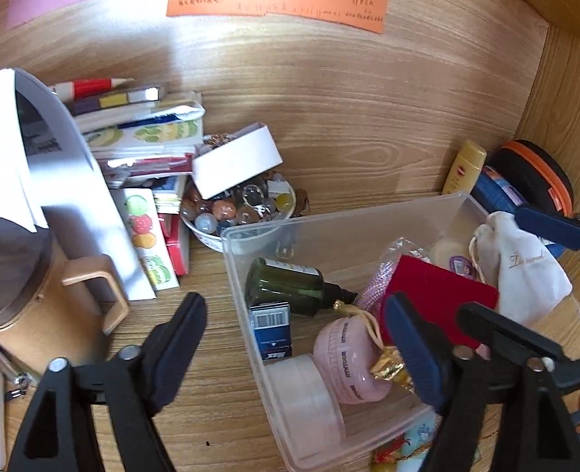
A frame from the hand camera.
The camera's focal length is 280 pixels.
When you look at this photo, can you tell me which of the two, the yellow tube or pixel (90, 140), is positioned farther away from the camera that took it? yellow tube
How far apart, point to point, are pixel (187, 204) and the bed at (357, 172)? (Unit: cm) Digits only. not in the image
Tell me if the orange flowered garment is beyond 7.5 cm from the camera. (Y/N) no orange flowered garment visible
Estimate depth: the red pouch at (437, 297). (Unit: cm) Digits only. 15.9
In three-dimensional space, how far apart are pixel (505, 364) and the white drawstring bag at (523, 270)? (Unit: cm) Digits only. 11.9
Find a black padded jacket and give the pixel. not in this picture
